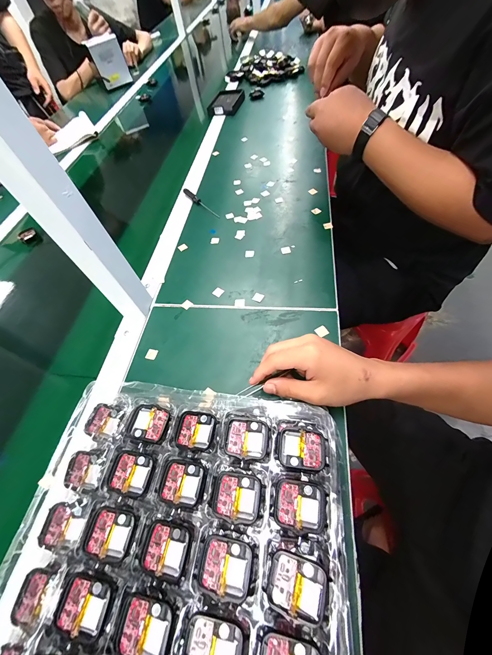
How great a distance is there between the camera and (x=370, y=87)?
52.1 centimetres

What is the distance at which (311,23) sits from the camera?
1.215 metres

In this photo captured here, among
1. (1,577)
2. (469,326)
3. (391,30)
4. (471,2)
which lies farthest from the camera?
(469,326)

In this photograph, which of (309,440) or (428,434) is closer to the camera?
(309,440)

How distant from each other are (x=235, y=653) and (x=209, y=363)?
0.877 ft

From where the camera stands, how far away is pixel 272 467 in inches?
9.86

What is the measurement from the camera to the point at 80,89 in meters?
1.264

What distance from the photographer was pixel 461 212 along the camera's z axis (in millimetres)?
394

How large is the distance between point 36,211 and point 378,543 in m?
0.797

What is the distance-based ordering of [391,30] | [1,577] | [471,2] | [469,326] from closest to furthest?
1. [1,577]
2. [471,2]
3. [391,30]
4. [469,326]

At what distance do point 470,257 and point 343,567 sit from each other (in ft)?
1.910

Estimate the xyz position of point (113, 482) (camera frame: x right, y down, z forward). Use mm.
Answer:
(-132, 155, 265)

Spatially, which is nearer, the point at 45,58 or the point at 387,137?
the point at 387,137

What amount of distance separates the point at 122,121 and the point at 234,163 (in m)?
0.988

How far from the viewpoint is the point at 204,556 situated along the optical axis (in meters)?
0.223

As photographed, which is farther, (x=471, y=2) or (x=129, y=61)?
(x=129, y=61)

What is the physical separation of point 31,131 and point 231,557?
1.353ft

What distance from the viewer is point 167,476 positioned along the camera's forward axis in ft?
0.859

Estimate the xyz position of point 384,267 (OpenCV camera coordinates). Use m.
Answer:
(0.304, -0.132, 0.581)

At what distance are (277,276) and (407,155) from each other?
27.1cm

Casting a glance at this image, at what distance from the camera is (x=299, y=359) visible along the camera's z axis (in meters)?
0.284

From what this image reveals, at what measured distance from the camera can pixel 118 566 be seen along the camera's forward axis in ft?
0.755

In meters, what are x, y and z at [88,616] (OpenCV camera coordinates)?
(-0.128, 0.235, 0.214)
